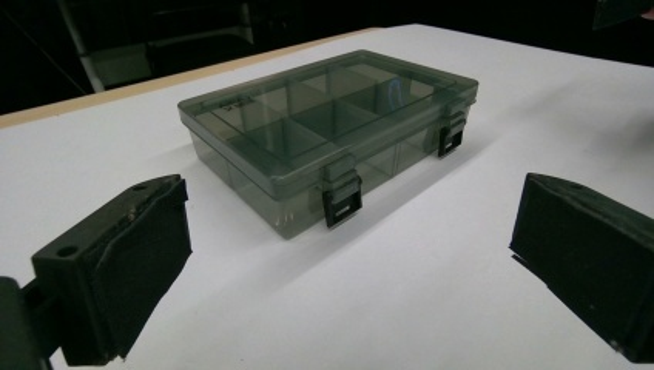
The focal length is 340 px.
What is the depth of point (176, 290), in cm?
17.3
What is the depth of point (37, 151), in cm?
28.3
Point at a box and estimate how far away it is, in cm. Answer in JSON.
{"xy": [309, 133], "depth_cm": 21.9}
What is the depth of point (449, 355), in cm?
14.6
